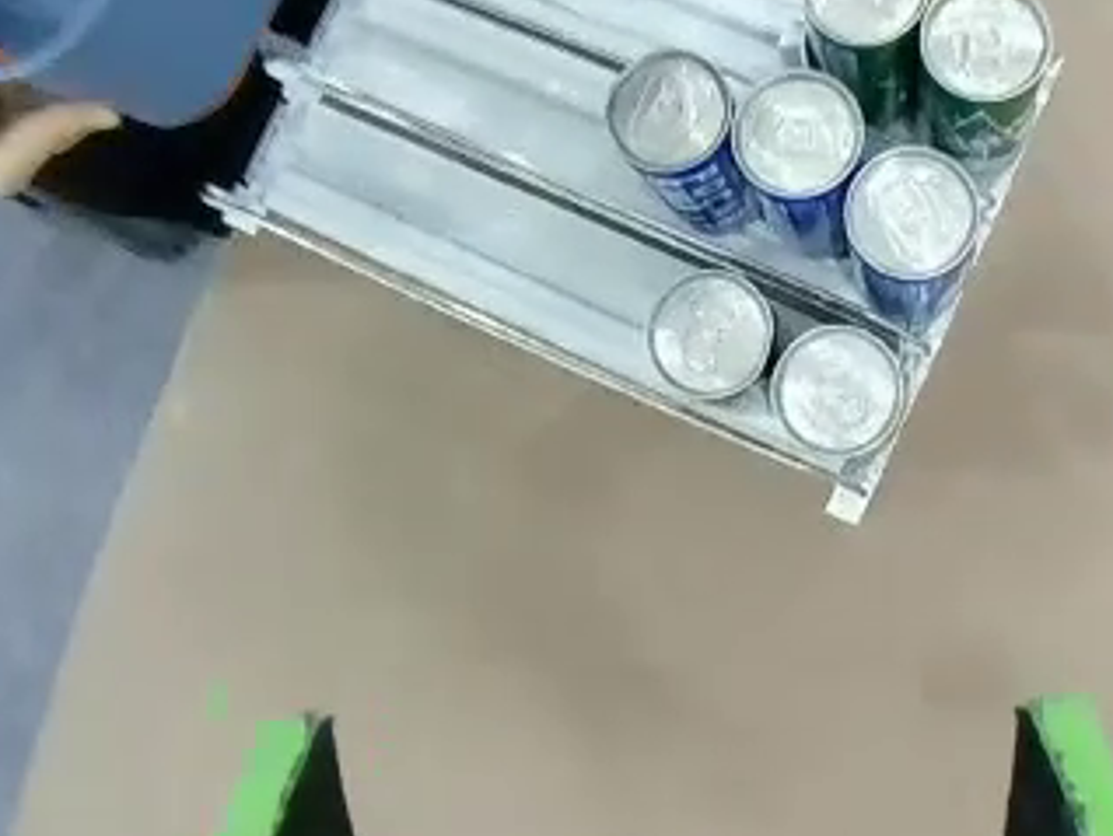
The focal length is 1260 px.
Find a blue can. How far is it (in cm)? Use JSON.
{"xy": [670, 99], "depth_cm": 49.6}
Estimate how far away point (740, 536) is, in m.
0.614
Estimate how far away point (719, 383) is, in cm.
49.7
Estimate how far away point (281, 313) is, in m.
0.667
